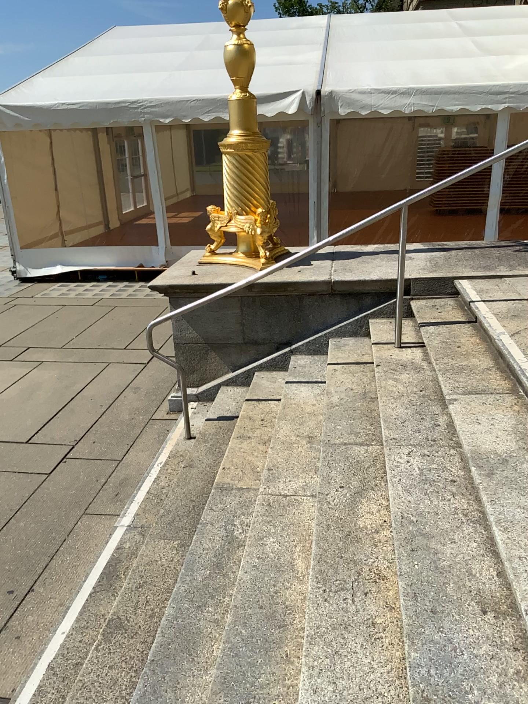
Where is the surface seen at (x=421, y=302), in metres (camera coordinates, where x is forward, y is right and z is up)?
(4.22, 1.14, 0.30)

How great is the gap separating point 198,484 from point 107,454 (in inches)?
49.5

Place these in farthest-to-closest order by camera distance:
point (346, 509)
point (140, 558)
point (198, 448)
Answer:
point (198, 448)
point (140, 558)
point (346, 509)

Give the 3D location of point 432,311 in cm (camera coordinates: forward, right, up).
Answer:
(402, 116, 23)

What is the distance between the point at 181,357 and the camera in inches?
192

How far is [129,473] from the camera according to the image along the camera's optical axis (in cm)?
412

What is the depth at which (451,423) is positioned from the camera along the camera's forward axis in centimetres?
276

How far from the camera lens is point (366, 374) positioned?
3746mm

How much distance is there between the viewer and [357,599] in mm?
1979

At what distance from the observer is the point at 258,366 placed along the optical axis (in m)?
4.71

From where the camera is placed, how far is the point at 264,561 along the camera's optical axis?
2441 millimetres

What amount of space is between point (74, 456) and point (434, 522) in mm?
3084

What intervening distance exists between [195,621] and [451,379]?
5.50 feet

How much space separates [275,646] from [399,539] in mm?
560

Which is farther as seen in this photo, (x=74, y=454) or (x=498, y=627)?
(x=74, y=454)

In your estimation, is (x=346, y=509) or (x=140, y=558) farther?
(x=140, y=558)

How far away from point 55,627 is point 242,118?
12.4ft

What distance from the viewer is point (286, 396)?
4102 mm

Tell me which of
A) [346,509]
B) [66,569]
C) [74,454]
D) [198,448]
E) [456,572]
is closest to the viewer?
[456,572]

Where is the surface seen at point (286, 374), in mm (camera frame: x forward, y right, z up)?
(4457, 177, -227)

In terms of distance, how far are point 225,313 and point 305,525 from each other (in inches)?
96.9

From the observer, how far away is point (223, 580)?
2.48 m

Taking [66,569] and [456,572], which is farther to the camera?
[66,569]
